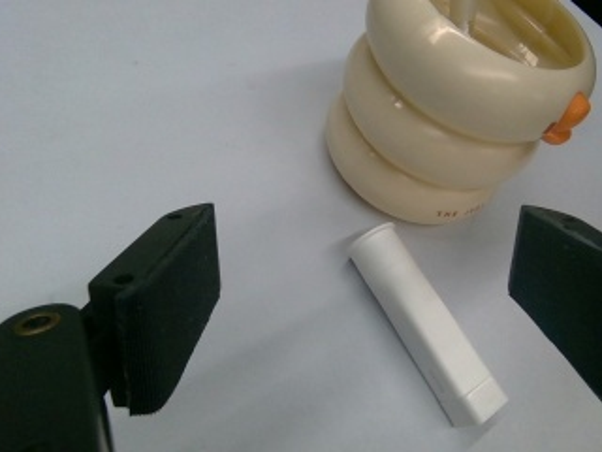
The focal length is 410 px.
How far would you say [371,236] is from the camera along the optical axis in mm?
178

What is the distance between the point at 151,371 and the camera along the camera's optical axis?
0.241ft

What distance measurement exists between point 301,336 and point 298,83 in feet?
0.52

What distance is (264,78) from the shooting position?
0.826 feet

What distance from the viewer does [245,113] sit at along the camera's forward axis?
232mm

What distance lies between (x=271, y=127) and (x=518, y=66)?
0.436 feet

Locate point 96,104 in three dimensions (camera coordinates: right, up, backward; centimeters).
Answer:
(-10.2, 6.1, -21.2)

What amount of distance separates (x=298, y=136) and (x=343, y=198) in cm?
4.6

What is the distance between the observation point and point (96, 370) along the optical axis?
0.06 m

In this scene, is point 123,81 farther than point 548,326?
Yes

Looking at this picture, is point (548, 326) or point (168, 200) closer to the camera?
point (548, 326)

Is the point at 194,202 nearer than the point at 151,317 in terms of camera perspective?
No

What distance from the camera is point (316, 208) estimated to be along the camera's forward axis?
0.685 ft

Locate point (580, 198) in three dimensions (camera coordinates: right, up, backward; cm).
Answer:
(19.2, 1.9, -26.3)

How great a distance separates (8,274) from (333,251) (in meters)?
0.13

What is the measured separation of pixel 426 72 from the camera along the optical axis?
146 mm

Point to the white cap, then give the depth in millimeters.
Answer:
(424, 326), 162 millimeters

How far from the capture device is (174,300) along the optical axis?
80 millimetres
